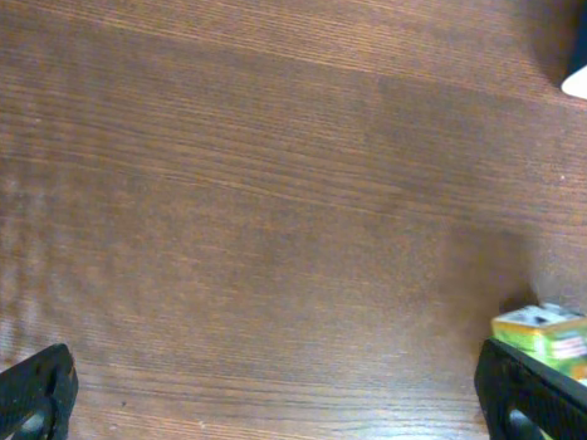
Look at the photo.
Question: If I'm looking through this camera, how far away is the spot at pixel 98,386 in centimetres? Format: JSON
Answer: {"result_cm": 29.8}

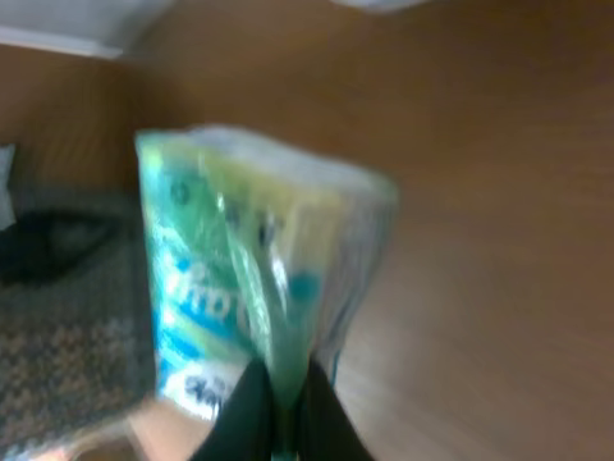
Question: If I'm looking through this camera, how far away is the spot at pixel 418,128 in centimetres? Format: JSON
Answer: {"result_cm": 24.4}

